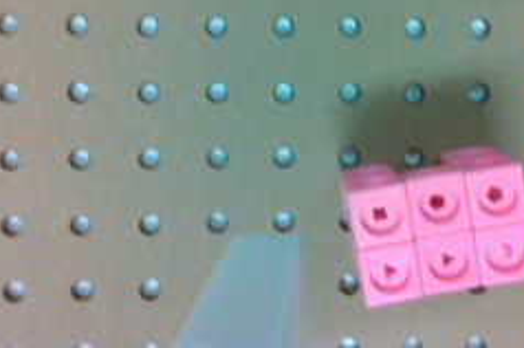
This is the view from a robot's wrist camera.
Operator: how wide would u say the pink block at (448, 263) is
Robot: approximately 1.9 cm
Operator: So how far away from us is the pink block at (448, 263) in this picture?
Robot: approximately 22.5 cm
